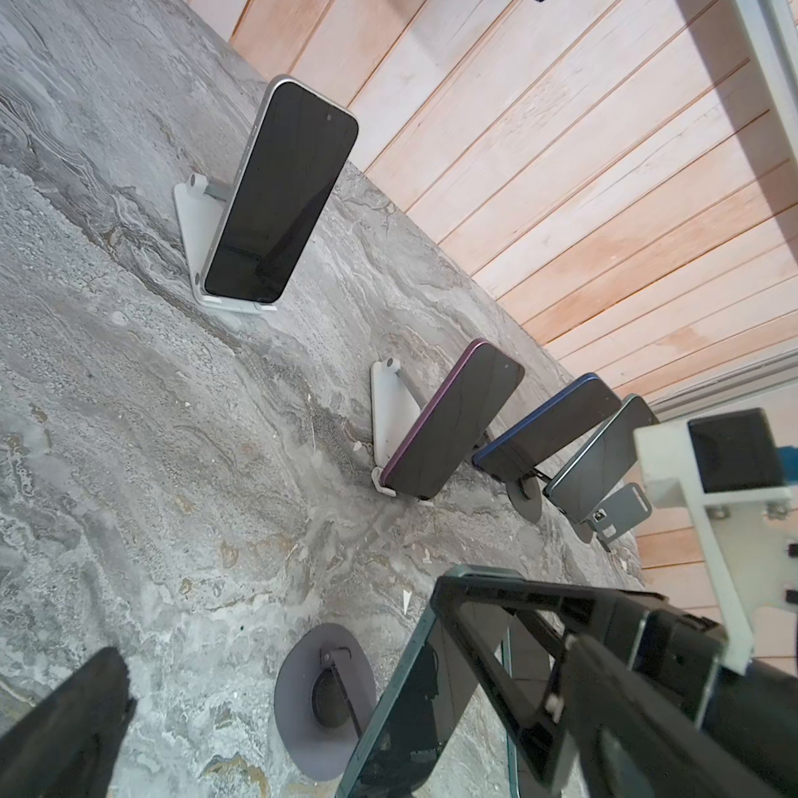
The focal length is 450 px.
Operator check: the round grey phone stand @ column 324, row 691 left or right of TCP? left
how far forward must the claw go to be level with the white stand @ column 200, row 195 35.7 centimeters
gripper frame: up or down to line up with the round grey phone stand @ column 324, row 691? down
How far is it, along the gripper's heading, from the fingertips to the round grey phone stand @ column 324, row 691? 13.3 centimeters
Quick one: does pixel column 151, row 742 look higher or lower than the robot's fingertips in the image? lower
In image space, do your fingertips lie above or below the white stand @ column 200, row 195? below
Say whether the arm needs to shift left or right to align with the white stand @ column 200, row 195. left
